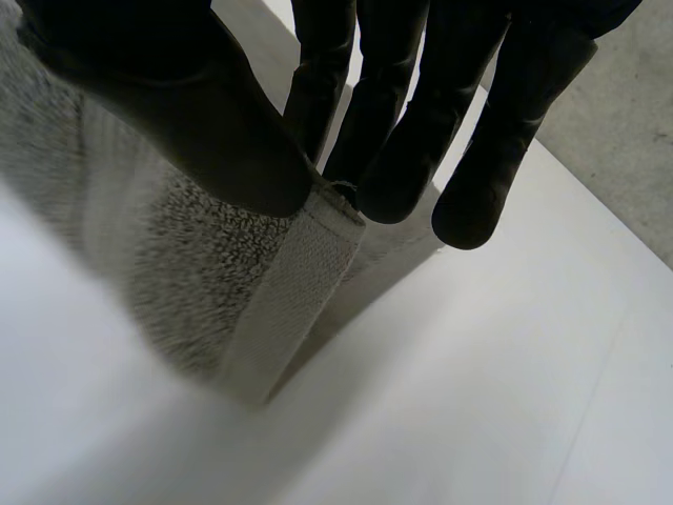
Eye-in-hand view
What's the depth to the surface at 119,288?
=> ~19.9cm
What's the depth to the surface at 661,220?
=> ~56.9cm
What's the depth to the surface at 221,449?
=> ~18.7cm
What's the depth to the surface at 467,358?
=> ~29.1cm
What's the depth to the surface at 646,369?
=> ~39.6cm
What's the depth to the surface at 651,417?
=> ~35.8cm
